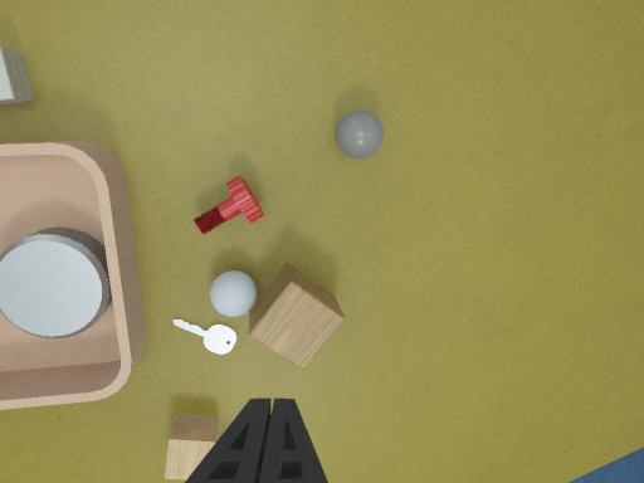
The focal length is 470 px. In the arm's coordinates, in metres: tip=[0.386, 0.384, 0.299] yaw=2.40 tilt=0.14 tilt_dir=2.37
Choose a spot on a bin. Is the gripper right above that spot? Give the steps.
Bin: pixel (72, 205)
Where the gripper would land: (259, 199)
Gap right in the picture ≈ -0.149 m
Gap up in the picture ≈ -0.003 m
Picture right, in the arm's axes = (cos(yaw), sin(yaw)) = (cos(2.40), sin(2.40)) = (-0.737, 0.675)
Picture up, in the arm's axes = (-sin(yaw), cos(yaw)) = (-0.675, -0.737)
Move = gap right × picture right + gap up × picture up = -0.149 × (-0.737, 0.675) + (-0.003) × (-0.675, -0.737) = (0.112, -0.098) m
New position = tip + move = (0.386, 0.384) + (0.112, -0.098) = (0.498, 0.286) m
Length of the move = √(0.112² + (-0.098)²) = 0.149 m
Lined up (within 0.02 m)? 0.149 ≥ 0.02, so no
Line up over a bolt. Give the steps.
Bolt: pixel (232, 206)
Where the gripper would land: (259, 199)
Gap right in the picture ≈ -0.021 m
Gap up in the picture ≈ -0.002 m
Picture right, in the arm's axes = (cos(yaw), sin(yaw)) = (cos(2.40), sin(2.40)) = (-0.737, 0.675)
Picture up, in the arm's axes = (-sin(yaw), cos(yaw)) = (-0.675, -0.737)
Move = gap right × picture right + gap up × picture up = -0.021 × (-0.737, 0.675) + (-0.002) × (-0.675, -0.737) = (0.017, -0.013) m
New position = tip + move = (0.386, 0.384) + (0.017, -0.013) = (0.403, 0.371) m
Length of the move = √(0.017² + (-0.013)²) = 0.021 m
Lined up already (within 0.02 m)? 0.021 ≥ 0.02, so no
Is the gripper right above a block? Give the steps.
Block: pixel (294, 316)
Where the gripper would land: (259, 199)
Gap right in the picture ≈ 0.026 m
Gap up in the picture ≈ -0.086 m
Picture right, in the arm's axes = (cos(yaw), sin(yaw)) = (cos(2.40), sin(2.40)) = (-0.737, 0.675)
Picture up, in the arm's axes = (-sin(yaw), cos(yaw)) = (-0.675, -0.737)
Move = gap right × picture right + gap up × picture up = 0.026 × (-0.737, 0.675) + (-0.086) × (-0.675, -0.737) = (0.039, 0.081) m
New position = tip + move = (0.386, 0.384) + (0.039, 0.081) = (0.425, 0.465) m
Length of the move = √(0.039² + 0.081²) = 0.090 m
Lined up (within 0.02 m)? 0.090 ≥ 0.02, so no
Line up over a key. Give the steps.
Key: pixel (211, 335)
Where the gripper would land: (259, 199)
Gap right in the picture ≈ -0.045 m
Gap up in the picture ≈ -0.121 m
Picture right, in the arm's axes = (cos(yaw), sin(yaw)) = (cos(2.40), sin(2.40)) = (-0.737, 0.675)
Picture up, in the arm's axes = (-sin(yaw), cos(yaw)) = (-0.675, -0.737)
Move = gap right × picture right + gap up × picture up = -0.045 × (-0.737, 0.675) + (-0.121) × (-0.675, -0.737) = (0.115, 0.059) m
New position = tip + move = (0.386, 0.384) + (0.115, 0.059) = (0.501, 0.443) m
Length of the move = √(0.115² + 0.059²) = 0.129 m
Lined up already (within 0.02 m)? 0.129 ≥ 0.02, so no
